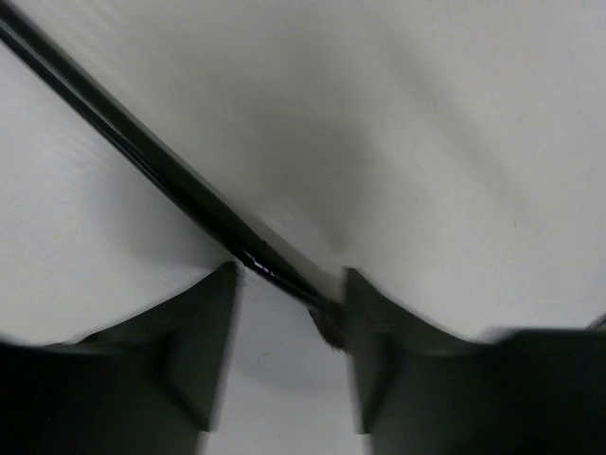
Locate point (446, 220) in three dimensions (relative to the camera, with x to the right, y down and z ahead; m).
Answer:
(0.063, -0.005, 0.164)

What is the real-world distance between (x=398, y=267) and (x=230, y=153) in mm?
93

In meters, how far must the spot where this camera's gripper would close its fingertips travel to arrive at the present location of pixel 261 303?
0.025

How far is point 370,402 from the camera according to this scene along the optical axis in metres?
0.067

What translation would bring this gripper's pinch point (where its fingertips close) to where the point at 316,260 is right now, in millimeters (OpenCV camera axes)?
(12, -4, 9)

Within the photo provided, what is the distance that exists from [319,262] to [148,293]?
0.071 m

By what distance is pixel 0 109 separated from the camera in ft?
0.345

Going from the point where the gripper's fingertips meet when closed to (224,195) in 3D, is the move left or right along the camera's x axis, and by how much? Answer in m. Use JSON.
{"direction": "left", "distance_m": 0.022}

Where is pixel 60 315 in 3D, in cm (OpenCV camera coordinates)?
(-9.5, 3.3, 14.4)

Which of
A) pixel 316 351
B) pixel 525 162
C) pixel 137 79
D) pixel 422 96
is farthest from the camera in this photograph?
pixel 316 351

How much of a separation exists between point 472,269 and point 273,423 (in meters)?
0.139

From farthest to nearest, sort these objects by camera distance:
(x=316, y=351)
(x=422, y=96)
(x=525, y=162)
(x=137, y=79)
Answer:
(x=316, y=351)
(x=525, y=162)
(x=422, y=96)
(x=137, y=79)

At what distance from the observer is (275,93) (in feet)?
0.393

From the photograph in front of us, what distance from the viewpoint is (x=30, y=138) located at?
11.1 cm

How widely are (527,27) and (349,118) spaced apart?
6.9cm

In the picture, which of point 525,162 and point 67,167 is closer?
point 67,167

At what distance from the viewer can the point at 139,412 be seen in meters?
0.062

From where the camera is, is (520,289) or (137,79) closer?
(137,79)

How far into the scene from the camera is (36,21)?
0.318ft

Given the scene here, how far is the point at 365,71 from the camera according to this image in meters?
0.123

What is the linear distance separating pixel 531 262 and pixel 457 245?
0.050m

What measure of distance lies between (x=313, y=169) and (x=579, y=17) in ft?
0.351

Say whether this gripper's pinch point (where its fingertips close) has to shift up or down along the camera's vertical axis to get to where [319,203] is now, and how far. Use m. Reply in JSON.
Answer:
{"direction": "up", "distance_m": 0.027}

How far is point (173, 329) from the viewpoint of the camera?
0.080 m

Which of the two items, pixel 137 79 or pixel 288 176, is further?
pixel 288 176

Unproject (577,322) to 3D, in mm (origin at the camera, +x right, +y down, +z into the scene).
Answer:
(172, 57, 231)

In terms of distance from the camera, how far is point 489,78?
0.134 meters
